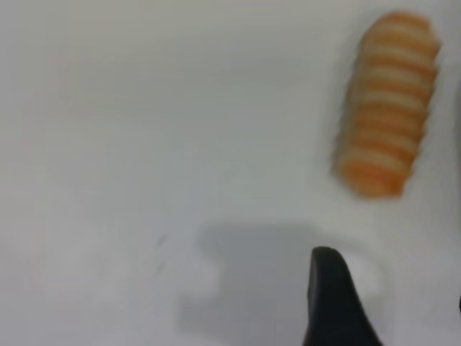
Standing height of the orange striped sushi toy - 4cm
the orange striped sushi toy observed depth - 34cm
